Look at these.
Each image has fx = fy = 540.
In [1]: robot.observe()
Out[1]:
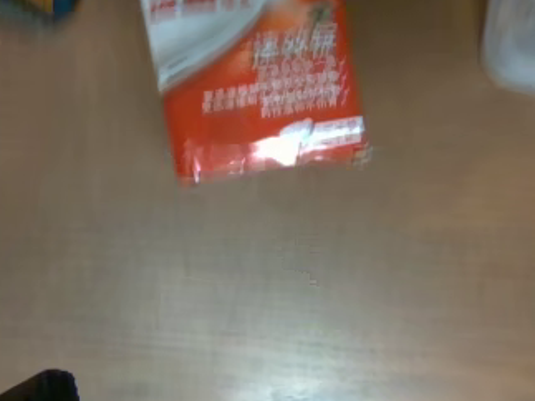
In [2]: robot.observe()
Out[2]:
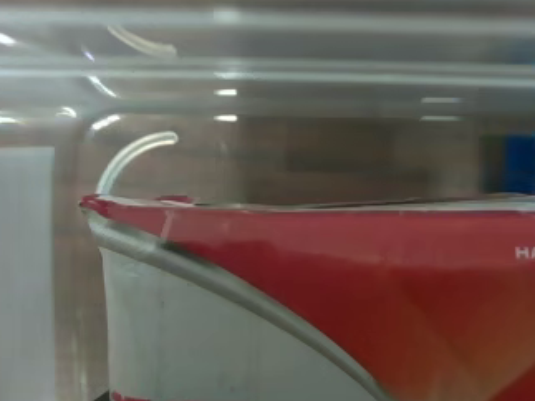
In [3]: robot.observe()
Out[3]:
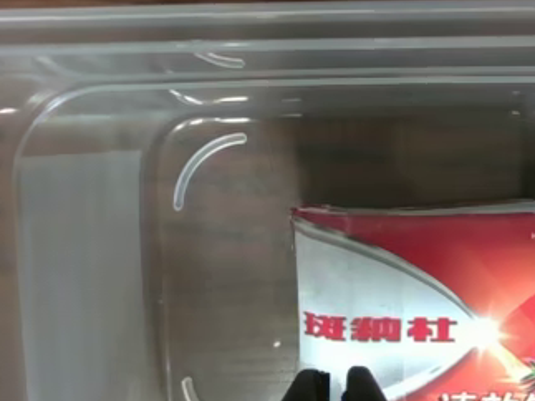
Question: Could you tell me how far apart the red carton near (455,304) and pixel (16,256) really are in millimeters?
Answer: 136

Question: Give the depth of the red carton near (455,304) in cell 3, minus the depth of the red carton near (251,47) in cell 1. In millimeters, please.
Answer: -65

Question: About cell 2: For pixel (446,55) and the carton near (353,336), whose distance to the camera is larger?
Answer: pixel (446,55)

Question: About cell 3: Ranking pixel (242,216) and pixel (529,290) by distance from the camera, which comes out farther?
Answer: pixel (242,216)

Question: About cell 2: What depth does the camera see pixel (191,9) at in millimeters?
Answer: 145

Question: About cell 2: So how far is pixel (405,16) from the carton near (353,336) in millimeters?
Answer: 100

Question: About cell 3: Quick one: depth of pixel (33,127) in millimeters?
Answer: 170

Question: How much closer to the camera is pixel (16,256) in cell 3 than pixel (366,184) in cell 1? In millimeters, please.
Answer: 48

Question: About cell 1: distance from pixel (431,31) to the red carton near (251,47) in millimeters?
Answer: 84

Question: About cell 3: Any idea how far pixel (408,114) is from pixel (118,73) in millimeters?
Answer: 87

